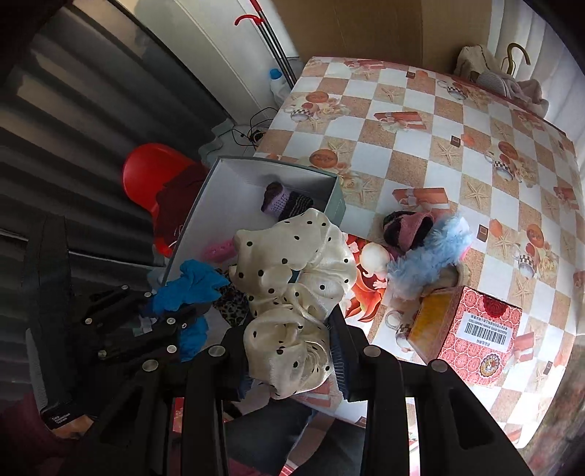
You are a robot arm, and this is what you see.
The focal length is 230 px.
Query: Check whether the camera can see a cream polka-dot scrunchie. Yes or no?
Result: Yes.
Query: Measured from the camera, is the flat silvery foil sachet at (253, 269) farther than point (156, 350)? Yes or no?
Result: I can't tell, because I don't see any flat silvery foil sachet.
